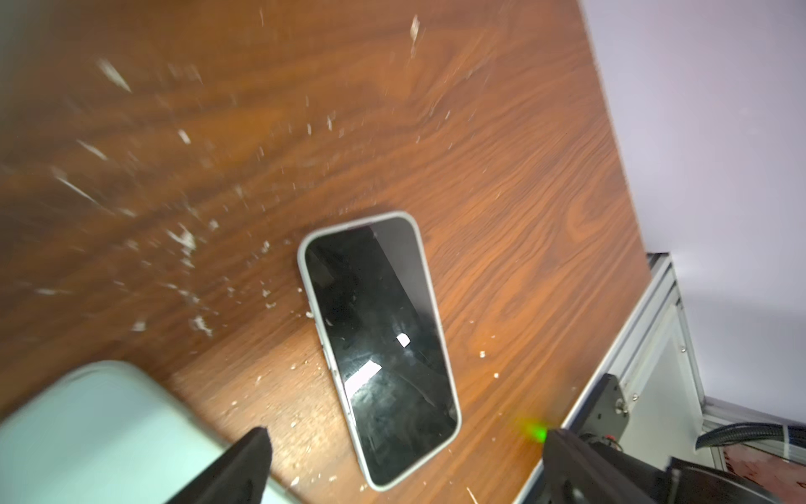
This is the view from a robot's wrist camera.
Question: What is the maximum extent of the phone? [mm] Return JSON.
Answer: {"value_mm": 161}

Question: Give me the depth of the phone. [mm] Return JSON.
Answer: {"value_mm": 178}

